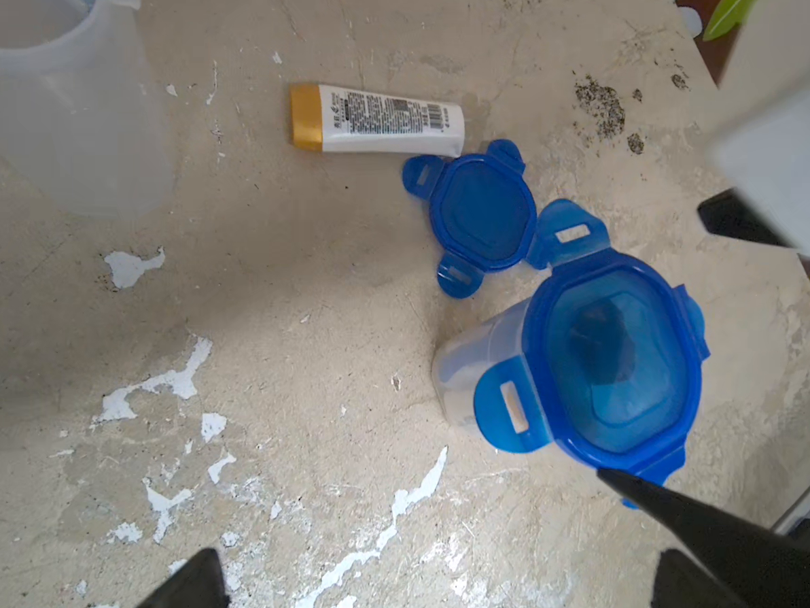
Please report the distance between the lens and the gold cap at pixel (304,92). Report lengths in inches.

around 11.6 in

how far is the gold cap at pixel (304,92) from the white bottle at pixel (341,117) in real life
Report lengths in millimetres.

around 27 mm

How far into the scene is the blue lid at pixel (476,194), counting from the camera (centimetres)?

around 34.3 cm

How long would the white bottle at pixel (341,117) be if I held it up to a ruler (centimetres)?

around 11.6 cm

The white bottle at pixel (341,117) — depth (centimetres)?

around 29.8 cm

